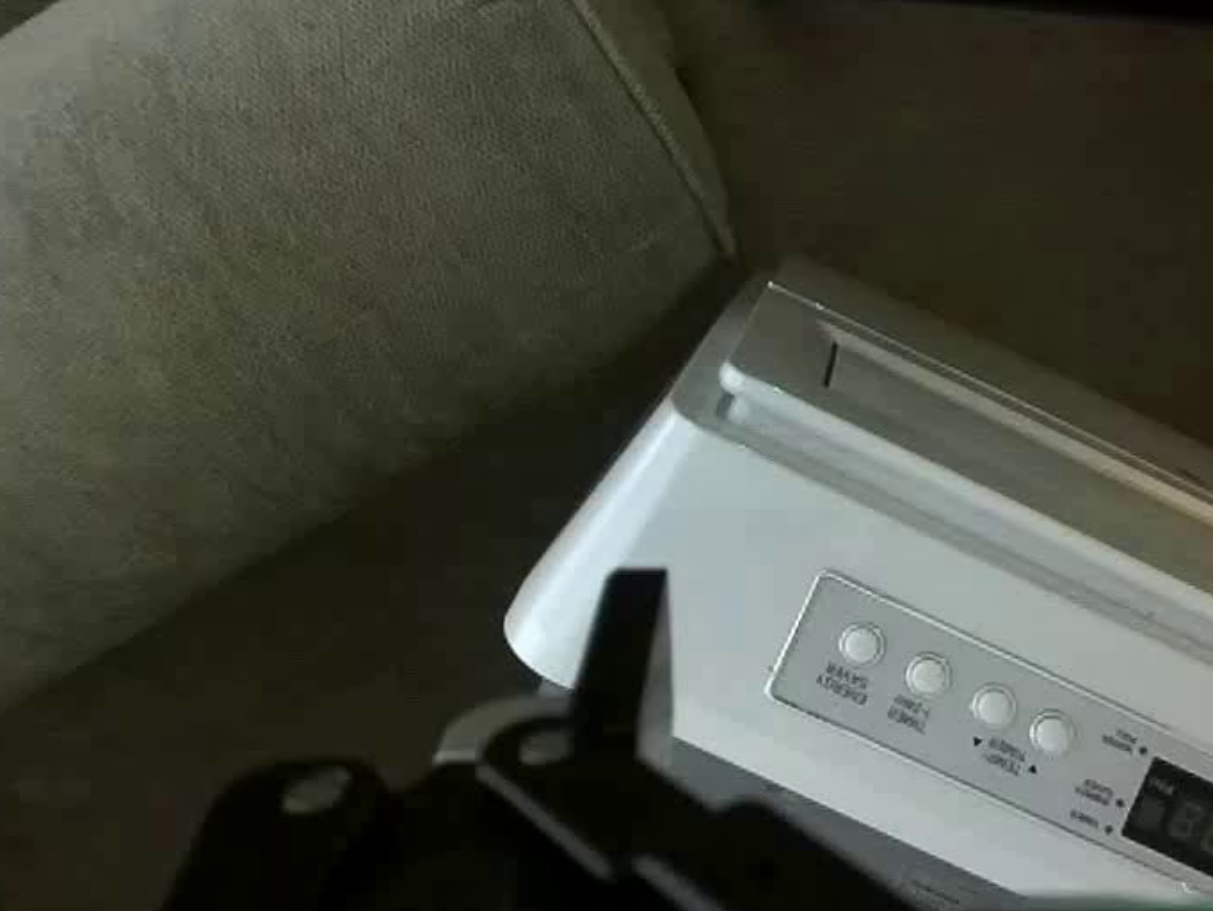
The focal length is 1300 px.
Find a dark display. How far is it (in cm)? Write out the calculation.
Location: (1185, 817)
Endpoints: (1169, 858), (1205, 779)
Size in the image = sqrt((1205 - 1169)**2 + (858 - 779)**2) = 87 px
Real size ~ 3.0 cm
Depth = focal length * real size / size in the image = 1300 * 3.0 / 87 = 44.8 cm
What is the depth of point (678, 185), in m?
0.754
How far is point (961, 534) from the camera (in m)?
0.455
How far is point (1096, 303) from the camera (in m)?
1.212
